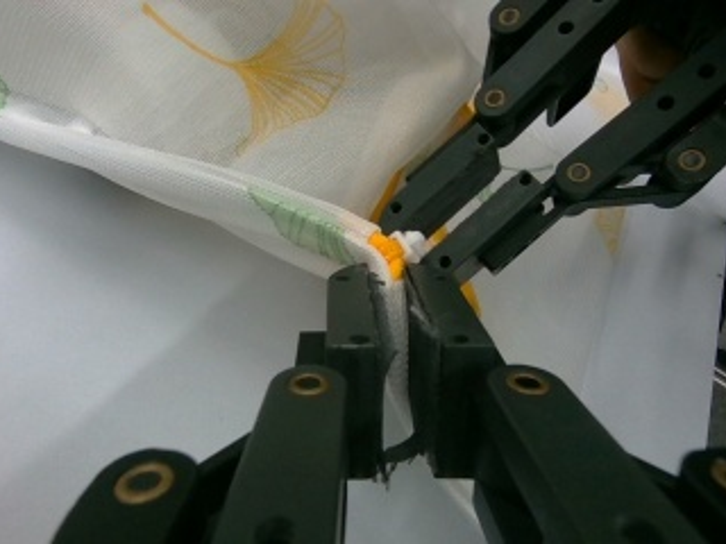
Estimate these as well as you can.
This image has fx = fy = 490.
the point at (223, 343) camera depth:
148 mm
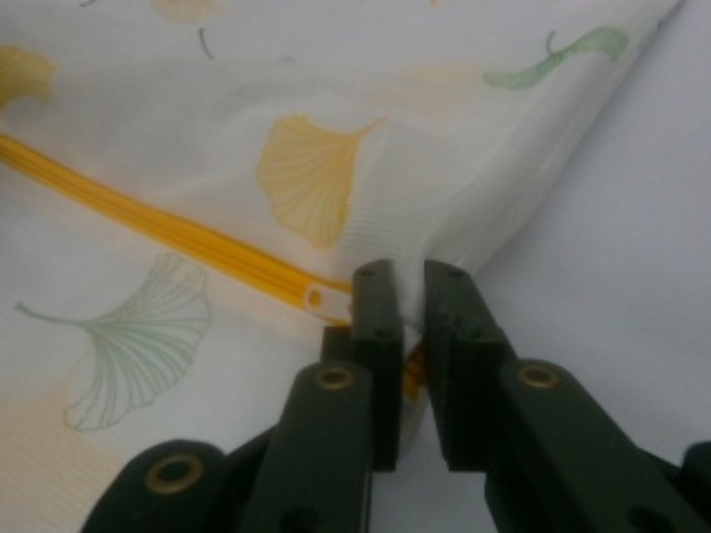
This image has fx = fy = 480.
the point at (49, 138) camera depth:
184 mm
